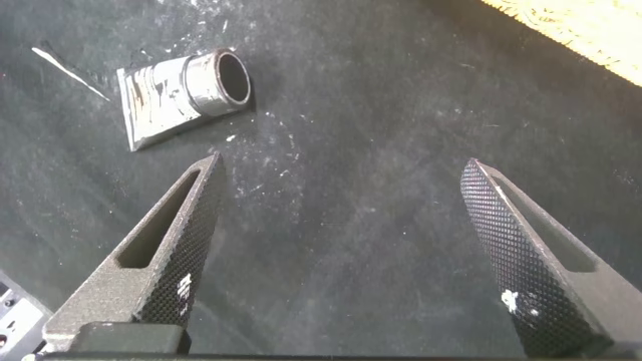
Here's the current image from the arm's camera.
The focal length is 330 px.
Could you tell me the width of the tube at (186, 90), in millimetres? About 50 millimetres across.
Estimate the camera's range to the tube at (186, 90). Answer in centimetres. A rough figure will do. 24 centimetres or so.
